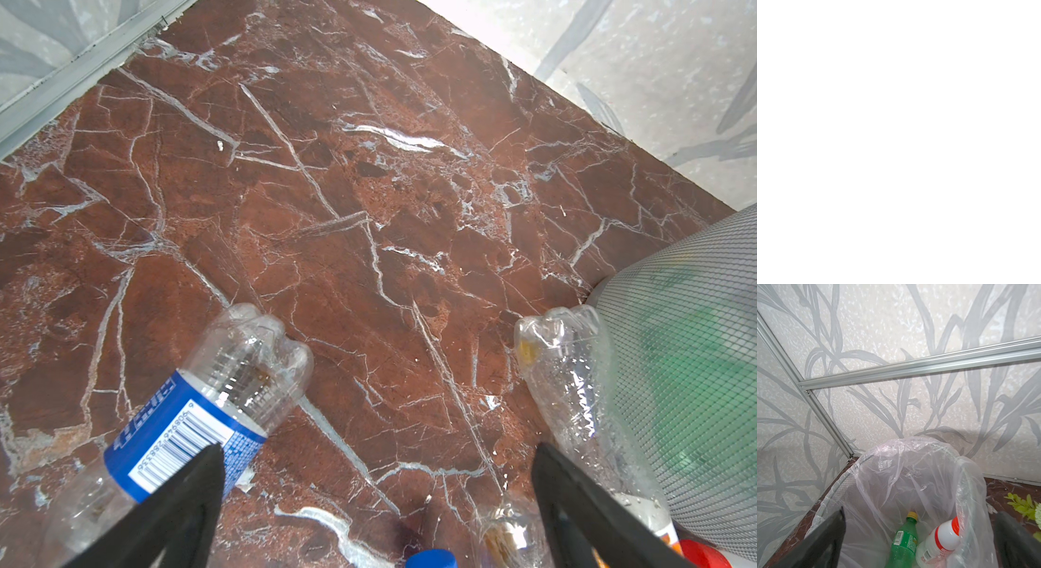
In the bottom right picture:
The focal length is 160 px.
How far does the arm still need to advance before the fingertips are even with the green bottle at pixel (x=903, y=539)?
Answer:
17.1 cm
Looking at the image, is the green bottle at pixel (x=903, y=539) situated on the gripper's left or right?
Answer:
left
